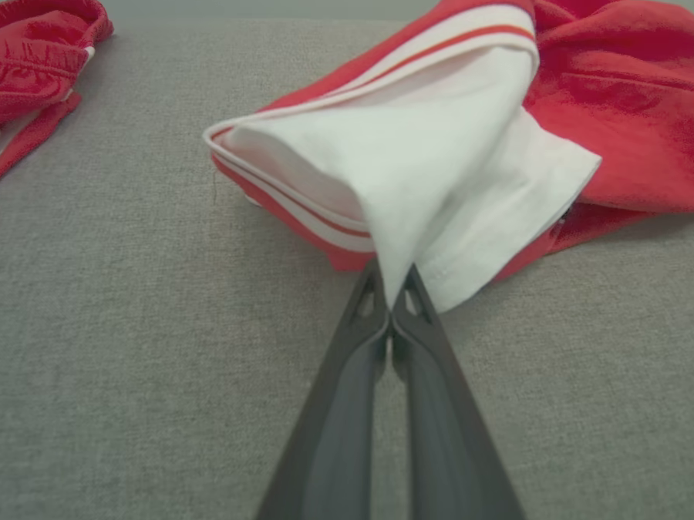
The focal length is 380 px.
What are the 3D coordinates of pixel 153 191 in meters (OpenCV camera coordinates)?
(-0.094, -0.034, 0.187)

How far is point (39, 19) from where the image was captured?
25.3 cm

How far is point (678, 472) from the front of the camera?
12.9 centimetres

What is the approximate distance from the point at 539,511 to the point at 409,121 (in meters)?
0.134

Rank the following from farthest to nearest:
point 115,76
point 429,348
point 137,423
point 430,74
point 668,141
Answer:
1. point 115,76
2. point 668,141
3. point 137,423
4. point 430,74
5. point 429,348

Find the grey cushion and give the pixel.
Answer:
[72, 367]

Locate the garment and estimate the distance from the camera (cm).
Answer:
(635, 91), 16.6 cm

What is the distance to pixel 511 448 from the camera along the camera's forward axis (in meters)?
0.131

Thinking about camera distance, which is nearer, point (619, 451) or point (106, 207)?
point (619, 451)

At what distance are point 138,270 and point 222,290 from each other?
37 millimetres

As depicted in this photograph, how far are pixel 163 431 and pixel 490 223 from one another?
129 mm

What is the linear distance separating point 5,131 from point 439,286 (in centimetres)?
23.4

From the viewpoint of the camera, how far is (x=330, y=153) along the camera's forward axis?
0.098 metres

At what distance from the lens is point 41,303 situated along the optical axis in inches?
5.97

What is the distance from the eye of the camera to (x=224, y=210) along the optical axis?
0.181m

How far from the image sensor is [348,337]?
7.5 cm

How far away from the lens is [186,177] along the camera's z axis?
7.64 inches

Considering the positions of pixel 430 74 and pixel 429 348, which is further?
pixel 430 74

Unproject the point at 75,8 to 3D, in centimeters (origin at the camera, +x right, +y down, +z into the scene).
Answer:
(-20.7, -19.3, 28.3)
